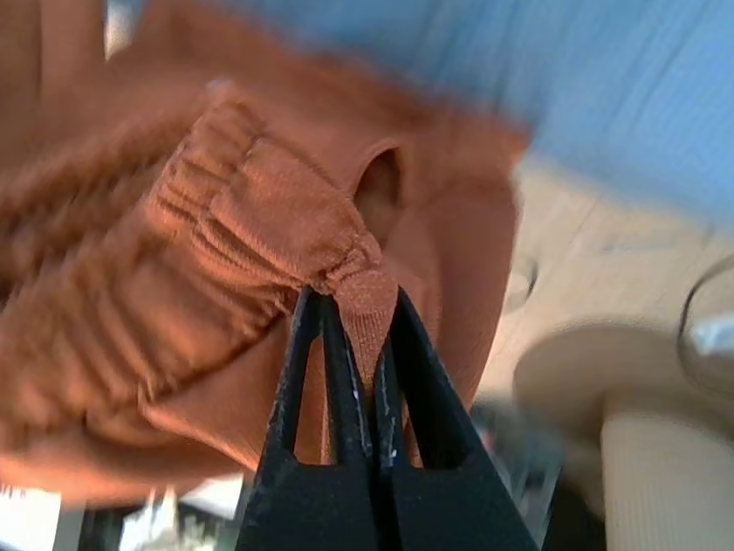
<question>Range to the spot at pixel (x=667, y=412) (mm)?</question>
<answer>1153</answer>
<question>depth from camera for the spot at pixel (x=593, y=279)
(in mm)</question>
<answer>1086</answer>
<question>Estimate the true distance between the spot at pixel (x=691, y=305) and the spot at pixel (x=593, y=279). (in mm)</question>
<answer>173</answer>
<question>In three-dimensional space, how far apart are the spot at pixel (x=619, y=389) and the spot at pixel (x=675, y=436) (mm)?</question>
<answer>130</answer>
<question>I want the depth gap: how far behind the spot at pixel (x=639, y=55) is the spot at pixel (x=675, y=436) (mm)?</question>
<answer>781</answer>
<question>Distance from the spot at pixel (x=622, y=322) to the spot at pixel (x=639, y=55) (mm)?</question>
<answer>877</answer>
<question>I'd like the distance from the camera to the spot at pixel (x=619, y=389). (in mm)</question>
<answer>1203</answer>
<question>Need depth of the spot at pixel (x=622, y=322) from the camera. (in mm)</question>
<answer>1123</answer>
